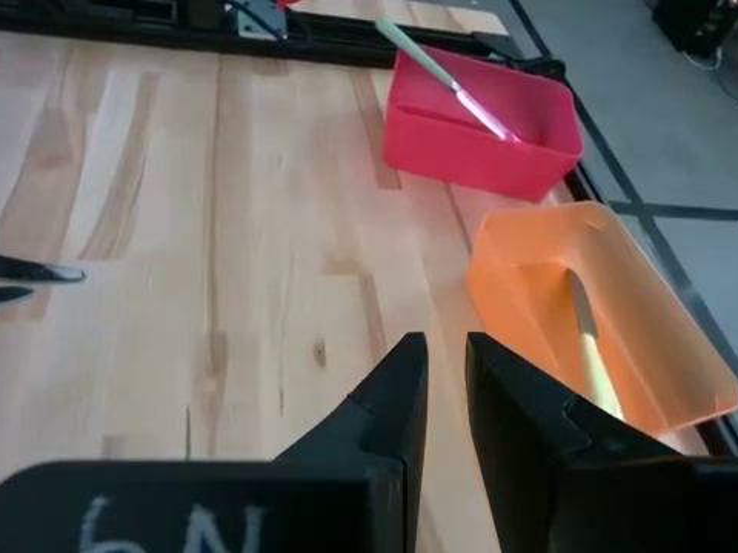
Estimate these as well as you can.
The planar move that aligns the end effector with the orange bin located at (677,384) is 18.6 cm to the right and 14.9 cm down.
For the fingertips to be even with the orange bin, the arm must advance 22.1 cm.
